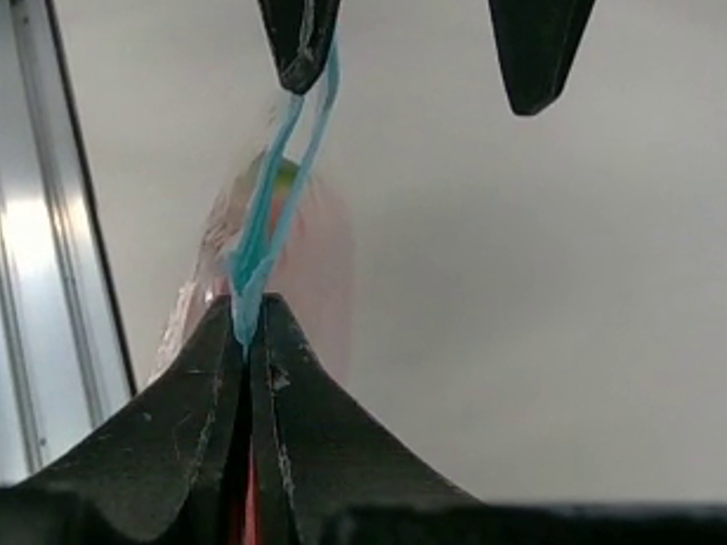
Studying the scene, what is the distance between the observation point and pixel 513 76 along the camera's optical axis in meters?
0.220

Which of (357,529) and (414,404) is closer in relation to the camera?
(357,529)

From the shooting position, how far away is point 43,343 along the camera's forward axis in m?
0.410

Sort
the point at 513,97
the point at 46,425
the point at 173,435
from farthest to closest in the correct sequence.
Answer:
1. the point at 46,425
2. the point at 513,97
3. the point at 173,435

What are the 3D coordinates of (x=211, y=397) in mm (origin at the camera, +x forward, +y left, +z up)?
(100, 17, -13)

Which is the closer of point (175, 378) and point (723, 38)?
point (175, 378)

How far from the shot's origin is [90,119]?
0.458m

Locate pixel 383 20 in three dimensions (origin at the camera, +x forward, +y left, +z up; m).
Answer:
(0.512, -0.011, 0.142)

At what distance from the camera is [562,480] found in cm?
43.3

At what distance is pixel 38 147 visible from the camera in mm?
445

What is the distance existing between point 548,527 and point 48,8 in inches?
19.91

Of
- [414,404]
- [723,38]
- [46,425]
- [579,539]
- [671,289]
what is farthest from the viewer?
[723,38]

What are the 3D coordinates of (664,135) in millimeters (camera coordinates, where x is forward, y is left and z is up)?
(514, -162, 75)

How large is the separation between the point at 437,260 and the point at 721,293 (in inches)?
5.66

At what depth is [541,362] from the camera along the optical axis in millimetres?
452

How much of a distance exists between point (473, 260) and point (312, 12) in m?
0.299

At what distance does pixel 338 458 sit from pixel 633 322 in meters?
0.405

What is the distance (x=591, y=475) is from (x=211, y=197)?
0.717 feet

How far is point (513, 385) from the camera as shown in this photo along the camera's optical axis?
445 millimetres

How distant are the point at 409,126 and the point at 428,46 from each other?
5.4 cm

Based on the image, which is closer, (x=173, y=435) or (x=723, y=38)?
(x=173, y=435)

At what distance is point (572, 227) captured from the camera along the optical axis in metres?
0.483

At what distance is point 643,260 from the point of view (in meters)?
0.482
